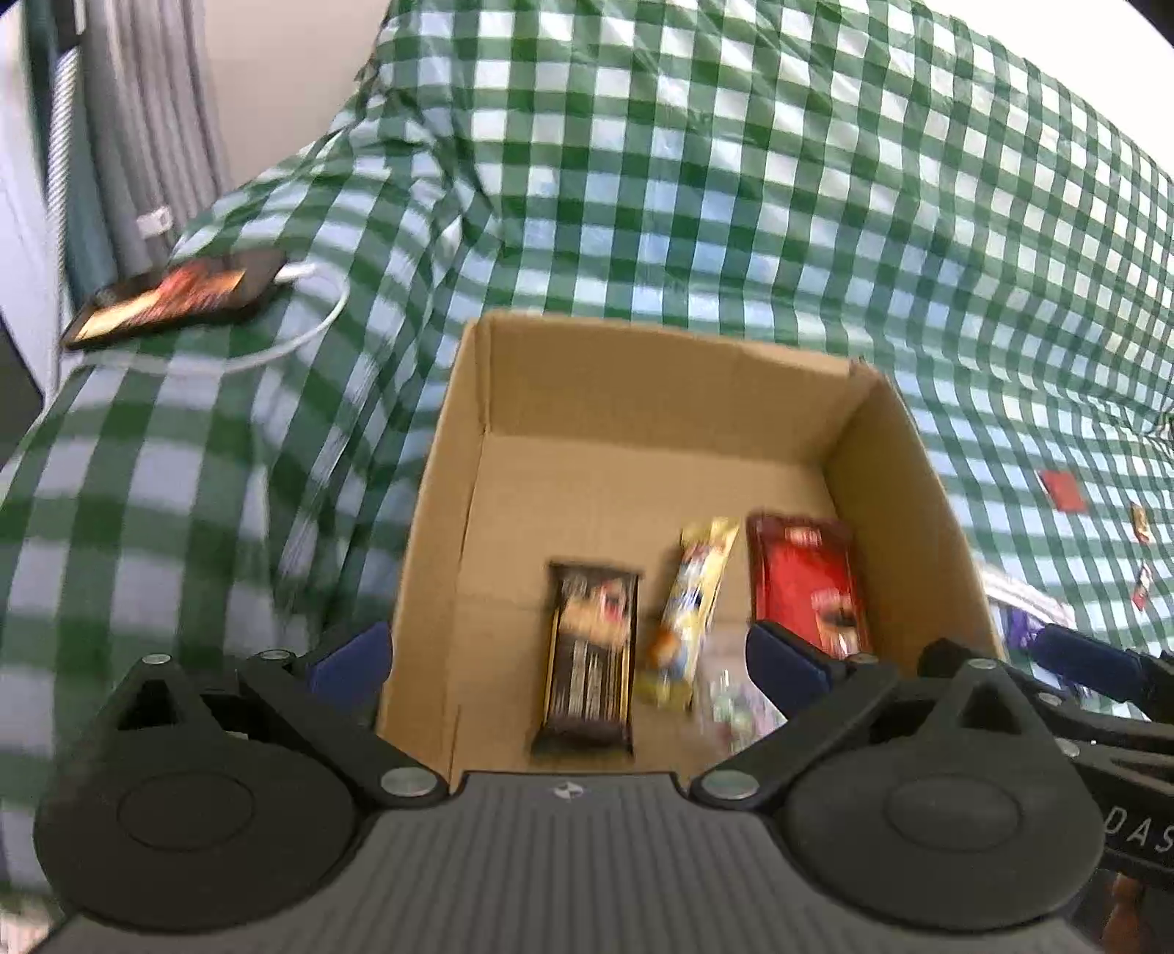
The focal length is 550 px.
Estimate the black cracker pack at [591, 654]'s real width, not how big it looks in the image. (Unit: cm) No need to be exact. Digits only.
5

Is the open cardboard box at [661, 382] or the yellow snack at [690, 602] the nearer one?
yellow snack

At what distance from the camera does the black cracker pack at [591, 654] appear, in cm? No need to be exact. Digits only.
28

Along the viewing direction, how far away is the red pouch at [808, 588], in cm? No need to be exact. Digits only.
32

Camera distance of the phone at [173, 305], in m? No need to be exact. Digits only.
0.24

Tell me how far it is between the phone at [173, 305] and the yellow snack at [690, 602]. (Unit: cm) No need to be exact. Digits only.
35

